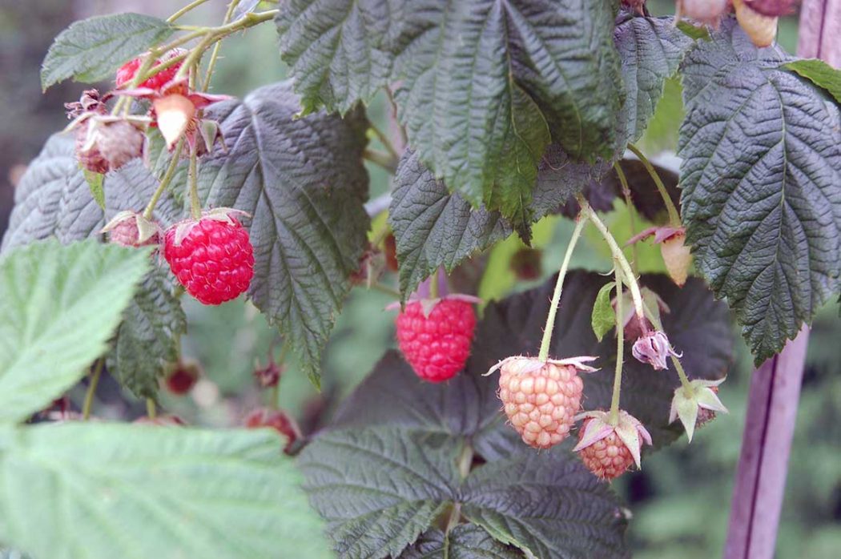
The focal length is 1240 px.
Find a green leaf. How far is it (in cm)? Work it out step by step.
Pixel: (292, 208)
Edge pixels: (272, 85), (318, 377)
Apparent size = sqrt((318 - 272)^2 + (377 - 85)^2) = 296 px
True size ≈ 7.2 cm
Depth = focal length * true size / apparent size = 1240 * 7.2 / 296 = 30.2 cm
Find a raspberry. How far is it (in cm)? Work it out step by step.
Pixel: (541, 396)
Edge pixels: (537, 359), (545, 447)
Apparent size = sqrt((545 - 537)^2 + (447 - 359)^2) = 88 px
True size ≈ 1.9 cm
Depth = focal length * true size / apparent size = 1240 * 1.9 / 88 = 26.8 cm
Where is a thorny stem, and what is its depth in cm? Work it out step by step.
Pixel: (618, 347)
Edge pixels: (615, 258), (617, 423)
Apparent size = sqrt((617 - 615)^2 + (423 - 258)^2) = 165 px
True size ≈ 3.7 cm
Depth = focal length * true size / apparent size = 1240 * 3.7 / 165 = 27.8 cm
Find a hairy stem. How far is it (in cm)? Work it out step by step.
Pixel: (557, 291)
Edge pixels: (539, 359), (579, 215)
Apparent size = sqrt((579 - 539)^2 + (359 - 215)^2) = 149 px
True size ≈ 3.3 cm
Depth = focal length * true size / apparent size = 1240 * 3.3 / 149 = 27.5 cm
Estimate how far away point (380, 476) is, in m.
0.328
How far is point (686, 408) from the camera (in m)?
0.283
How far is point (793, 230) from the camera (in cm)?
26.9
